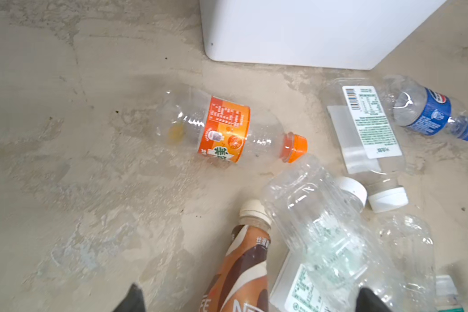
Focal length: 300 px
Estimate the width of the orange-label bottle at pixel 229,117: is it below 0.02 m? True or false?
false
Camera directions only: what left/right, up/down and forward/back move takes the orange cap at pixel 295,146 to the orange-label bottle at pixel 229,117? (in metres) Positive means right and up and forward.
(-0.067, 0.028, -0.028)
